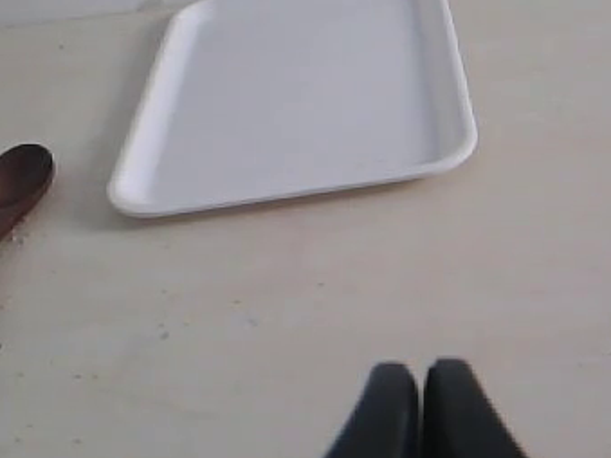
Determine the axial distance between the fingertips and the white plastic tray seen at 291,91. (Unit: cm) 42.9 cm
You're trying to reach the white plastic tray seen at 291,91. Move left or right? Left
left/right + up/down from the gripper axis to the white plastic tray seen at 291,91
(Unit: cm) 7.7 cm left, 6.2 cm down
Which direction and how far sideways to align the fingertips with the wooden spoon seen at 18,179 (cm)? 21.8 cm left
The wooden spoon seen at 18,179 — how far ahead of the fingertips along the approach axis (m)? 0.362 m
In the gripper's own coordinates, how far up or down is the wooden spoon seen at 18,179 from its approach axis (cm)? 9.5 cm down
